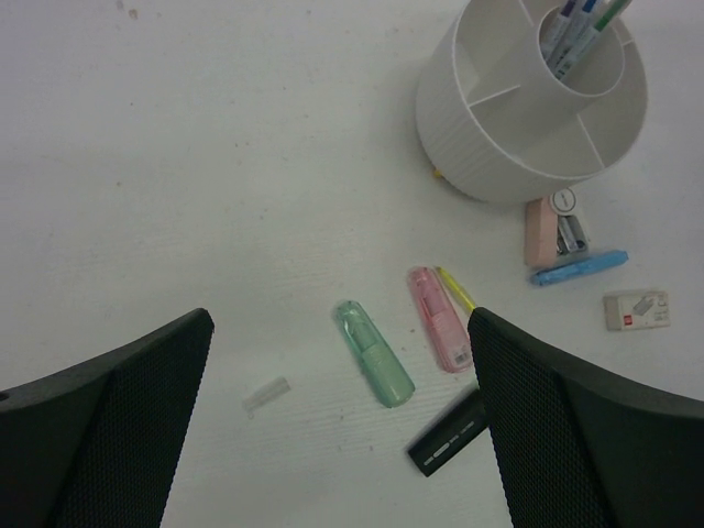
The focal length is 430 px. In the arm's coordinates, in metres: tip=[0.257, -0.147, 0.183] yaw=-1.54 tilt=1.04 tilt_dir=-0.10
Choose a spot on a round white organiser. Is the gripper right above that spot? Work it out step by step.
Round white organiser: pixel (514, 134)
Going straight down, the gripper lands at: (295, 343)
Offset right in the image ≈ 0.151 m
Offset up in the image ≈ 0.150 m
Image right, in the arm's axes = (cos(yaw), sin(yaw)) = (cos(-1.54), sin(-1.54)) = (0.031, -1.000)
Image up, in the arm's axes = (-sin(yaw), cos(yaw)) = (1.000, 0.031)
Move = offset right × image right + offset up × image up = 0.151 × (0.031, -1.000) + 0.150 × (1.000, 0.031) = (0.155, -0.146) m
Goal = tip + move = (0.257, -0.147) + (0.155, -0.146) = (0.412, -0.293) m
Distance to move = √(0.155² + (-0.146)²) = 0.213 m
Lined up (within 0.02 m)? 0.213 ≥ 0.02, so no
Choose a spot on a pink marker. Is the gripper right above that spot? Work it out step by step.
Pink marker: pixel (446, 330)
Going straight down, the gripper lands at: (295, 343)
Offset right in the image ≈ 0.113 m
Offset up in the image ≈ 0.010 m
Image right, in the arm's axes = (cos(yaw), sin(yaw)) = (cos(-1.54), sin(-1.54)) = (0.031, -1.000)
Image up, in the arm's axes = (-sin(yaw), cos(yaw)) = (1.000, 0.031)
Move = offset right × image right + offset up × image up = 0.113 × (0.031, -1.000) + 0.010 × (1.000, 0.031) = (0.014, -0.113) m
Goal = tip + move = (0.257, -0.147) + (0.014, -0.113) = (0.271, -0.260) m
Distance to move = √(0.014² + (-0.113)²) = 0.114 m
Lined up (within 0.02 m)? 0.114 ≥ 0.02, so no
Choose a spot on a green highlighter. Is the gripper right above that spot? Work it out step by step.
Green highlighter: pixel (392, 385)
Going straight down, the gripper lands at: (295, 343)
Offset right in the image ≈ 0.070 m
Offset up in the image ≈ -0.030 m
Image right, in the arm's axes = (cos(yaw), sin(yaw)) = (cos(-1.54), sin(-1.54)) = (0.031, -1.000)
Image up, in the arm's axes = (-sin(yaw), cos(yaw)) = (1.000, 0.031)
Move = offset right × image right + offset up × image up = 0.070 × (0.031, -1.000) + (-0.030) × (1.000, 0.031) = (-0.028, -0.071) m
Goal = tip + move = (0.257, -0.147) + (-0.028, -0.071) = (0.229, -0.218) m
Distance to move = √((-0.028)² + (-0.071)²) = 0.076 m
Lined up (within 0.02 m)? 0.076 ≥ 0.02, so no
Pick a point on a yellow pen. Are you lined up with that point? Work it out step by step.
Yellow pen: pixel (458, 292)
Going straight down, the gripper lands at: (295, 343)
Offset right in the image ≈ 0.128 m
Offset up in the image ≈ 0.040 m
Image right, in the arm's axes = (cos(yaw), sin(yaw)) = (cos(-1.54), sin(-1.54)) = (0.031, -1.000)
Image up, in the arm's axes = (-sin(yaw), cos(yaw)) = (1.000, 0.031)
Move = offset right × image right + offset up × image up = 0.128 × (0.031, -1.000) + 0.040 × (1.000, 0.031) = (0.044, -0.127) m
Goal = tip + move = (0.257, -0.147) + (0.044, -0.127) = (0.301, -0.274) m
Distance to move = √(0.044² + (-0.127)²) = 0.134 m
Lined up (within 0.02 m)? 0.134 ≥ 0.02, so no
